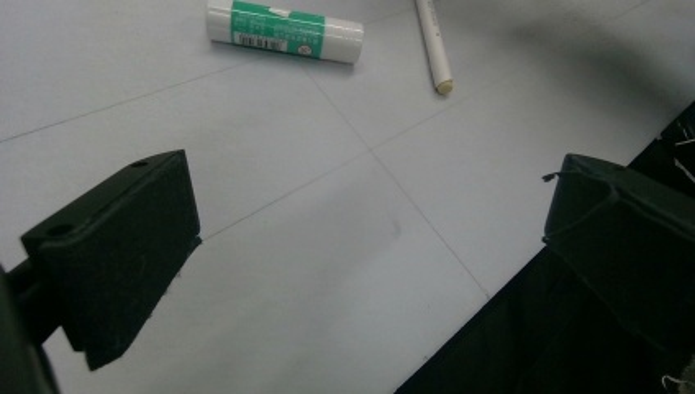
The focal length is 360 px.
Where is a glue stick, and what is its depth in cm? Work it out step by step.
Pixel: (251, 25)
Opposite edges: (207, 17), (360, 44)
Apparent span = √((360 - 207)² + (44 - 17)²) = 155 px
True span ≈ 9.3 cm
Depth = focal length · true span / apparent span = 360 · 9.3 / 155 = 21.6 cm
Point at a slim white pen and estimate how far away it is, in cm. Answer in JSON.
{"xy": [440, 69], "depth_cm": 25.0}
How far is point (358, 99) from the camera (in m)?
0.229
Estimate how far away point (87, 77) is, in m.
0.191
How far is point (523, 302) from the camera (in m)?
0.193
